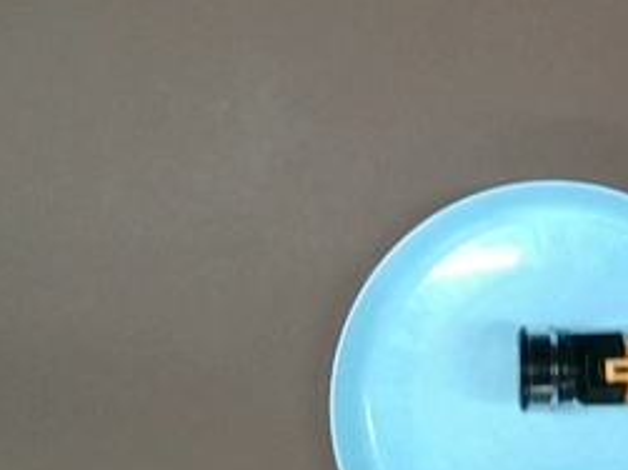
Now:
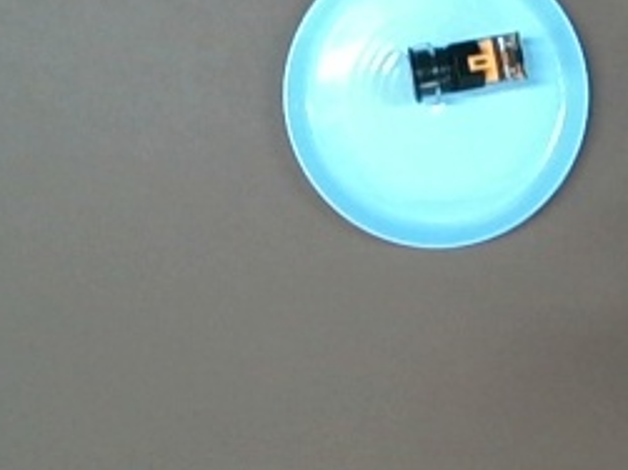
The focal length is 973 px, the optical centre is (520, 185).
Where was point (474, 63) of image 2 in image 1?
[613, 370]
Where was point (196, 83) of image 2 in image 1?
[223, 321]
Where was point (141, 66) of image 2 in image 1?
[157, 285]
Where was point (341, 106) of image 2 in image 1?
[414, 389]
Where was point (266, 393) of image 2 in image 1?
out of view
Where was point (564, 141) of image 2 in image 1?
out of view
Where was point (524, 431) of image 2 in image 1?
out of view
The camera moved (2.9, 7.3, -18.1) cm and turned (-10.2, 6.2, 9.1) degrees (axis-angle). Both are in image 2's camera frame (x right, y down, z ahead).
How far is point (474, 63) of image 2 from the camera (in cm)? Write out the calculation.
Match in image 1: (613, 370)
Lens distortion: small
Corrected for the turn = (613, 370) rotated by (10.2, -6.2, -9.1) degrees = (521, 186)
Parallax in y = 186 - 63 = 123 px
Pixels from centre = 186 - 185 = 1 px
Depth = (focal length × move down - pixels from centre × move ahead) / parallax = (973 × 7.3 - 1 × (-18.1)) / 123 = (7102.9 - (-18.1)) / 123 = 7121 / 123 = 57.9 cm
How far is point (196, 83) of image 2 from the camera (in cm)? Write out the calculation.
Match in image 1: (223, 321)
Lens distortion: small
Corrected for the turn = (223, 321) rotated by (10.2, -6.2, -9.1) degrees = (121, 204)
Parallax in y = 204 - 83 = 121 px
Pixels from centre = 204 - 185 = 19 px
Depth = (focal length × move down - pixels from centre × move ahead) / parallax = (973 × 7.3 - 19 × (-18.1)) / 121 = (7102.9 - (-343.9)) / 121 = 7446.8 / 121 = 61.5 cm
